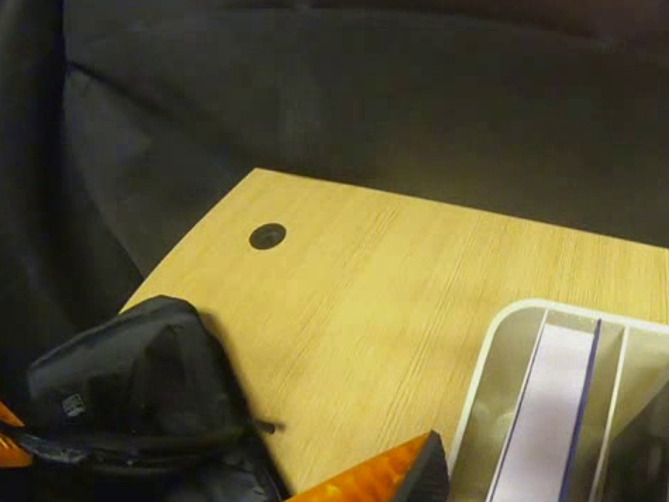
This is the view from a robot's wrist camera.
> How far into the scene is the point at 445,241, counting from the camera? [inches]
22.5 in
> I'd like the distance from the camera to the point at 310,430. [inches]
16.6 in
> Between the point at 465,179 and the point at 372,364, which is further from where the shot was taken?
the point at 465,179
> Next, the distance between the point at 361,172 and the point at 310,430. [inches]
15.9 in
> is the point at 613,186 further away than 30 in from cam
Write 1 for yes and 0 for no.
0
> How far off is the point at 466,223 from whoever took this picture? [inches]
23.2 in
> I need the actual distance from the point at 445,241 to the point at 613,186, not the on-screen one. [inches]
8.8 in
